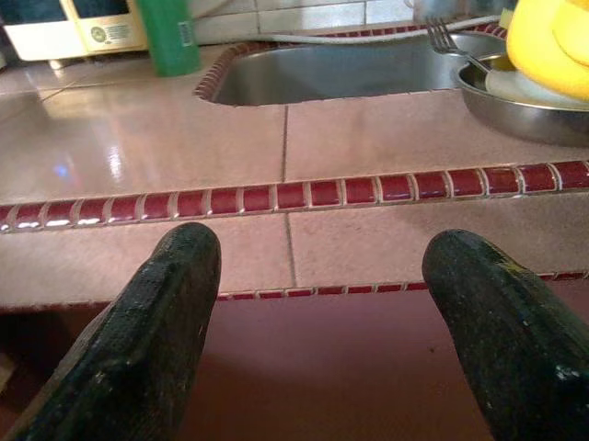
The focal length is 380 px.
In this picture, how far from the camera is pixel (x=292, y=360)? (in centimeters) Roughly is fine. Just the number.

41

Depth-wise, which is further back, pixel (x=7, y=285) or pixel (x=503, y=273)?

pixel (x=7, y=285)

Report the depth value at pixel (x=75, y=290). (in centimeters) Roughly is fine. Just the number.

25

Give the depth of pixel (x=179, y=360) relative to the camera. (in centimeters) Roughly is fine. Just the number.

7

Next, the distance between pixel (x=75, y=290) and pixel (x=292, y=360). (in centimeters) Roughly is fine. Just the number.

24

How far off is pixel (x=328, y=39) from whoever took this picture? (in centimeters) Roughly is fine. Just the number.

60

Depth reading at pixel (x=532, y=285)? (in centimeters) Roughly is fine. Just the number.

7

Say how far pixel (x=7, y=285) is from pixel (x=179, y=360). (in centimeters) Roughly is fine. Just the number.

25

